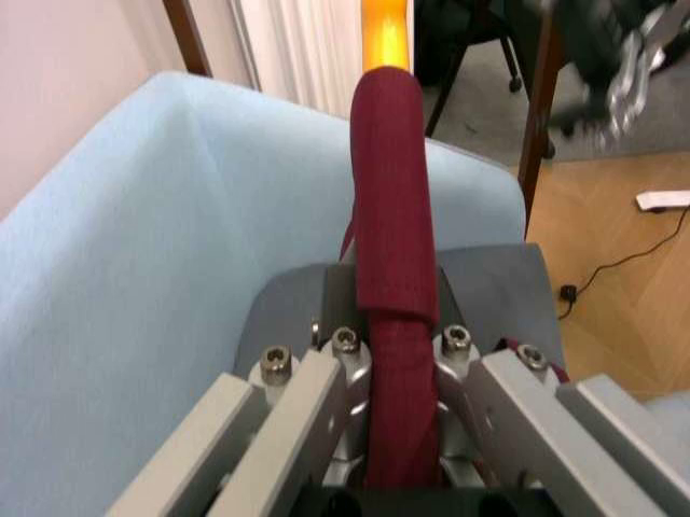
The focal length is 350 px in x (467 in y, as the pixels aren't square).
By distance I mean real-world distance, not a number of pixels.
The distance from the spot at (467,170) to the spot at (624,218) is 36.4 in.
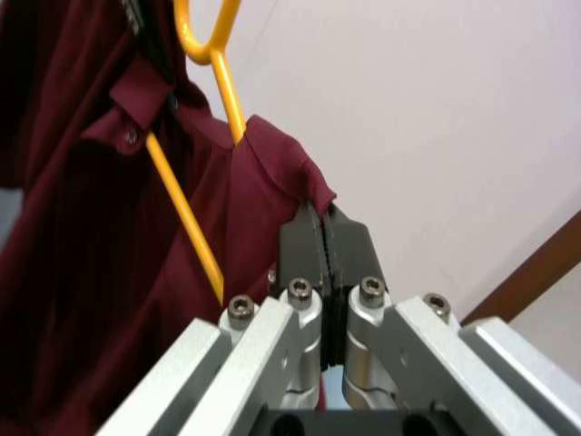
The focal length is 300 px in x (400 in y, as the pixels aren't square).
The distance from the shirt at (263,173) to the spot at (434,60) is 22.0 in.
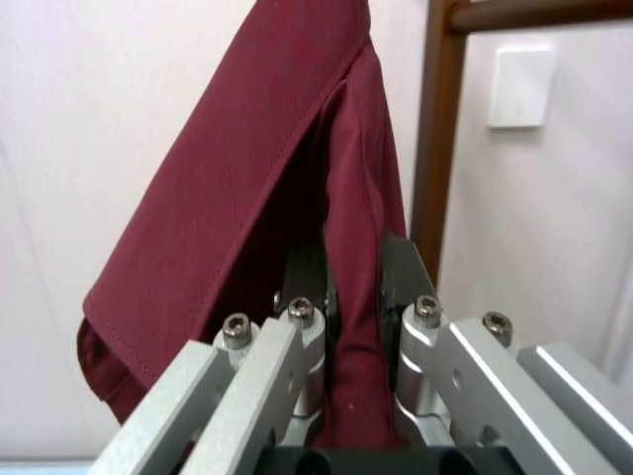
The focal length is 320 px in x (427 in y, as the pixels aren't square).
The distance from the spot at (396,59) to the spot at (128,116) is 16.4 in.
